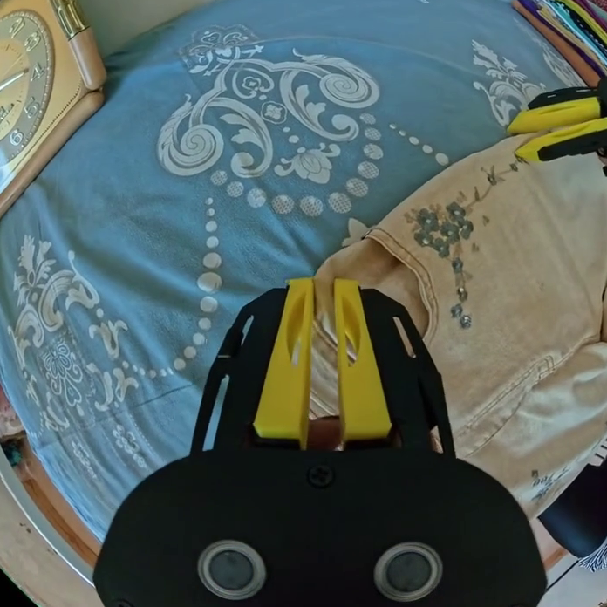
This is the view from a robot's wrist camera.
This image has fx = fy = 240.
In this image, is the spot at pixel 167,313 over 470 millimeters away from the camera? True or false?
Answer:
false
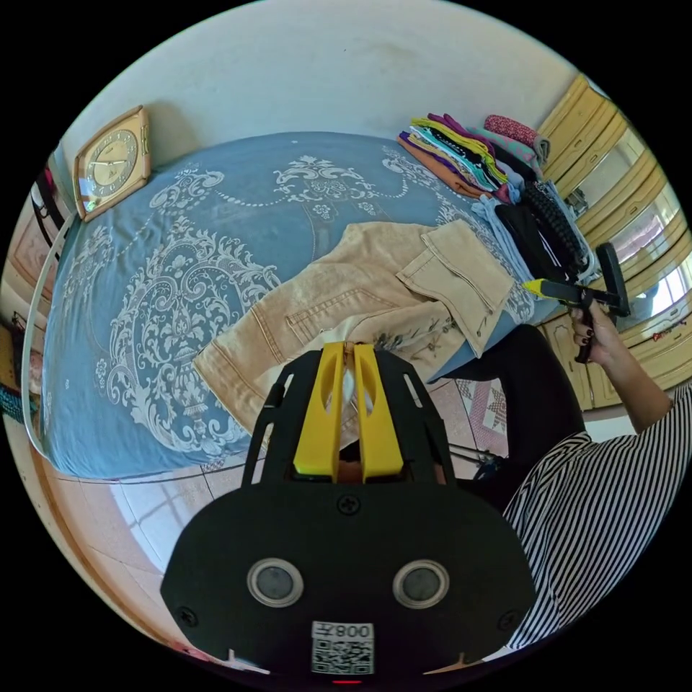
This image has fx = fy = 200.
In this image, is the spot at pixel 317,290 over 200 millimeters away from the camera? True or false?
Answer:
true
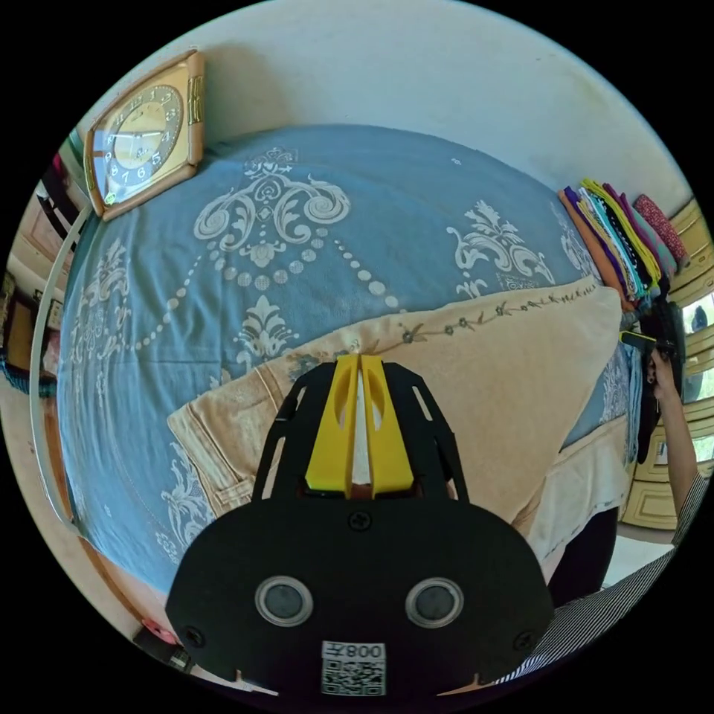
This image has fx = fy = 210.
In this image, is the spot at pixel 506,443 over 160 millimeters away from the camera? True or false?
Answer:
true
